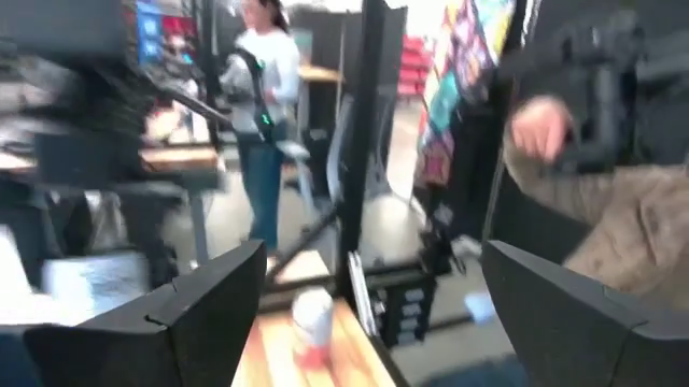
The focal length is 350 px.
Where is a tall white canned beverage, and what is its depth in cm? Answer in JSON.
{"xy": [312, 306], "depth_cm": 54.4}
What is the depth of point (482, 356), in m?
1.690
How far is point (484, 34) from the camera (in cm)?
212.2
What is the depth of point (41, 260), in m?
0.238
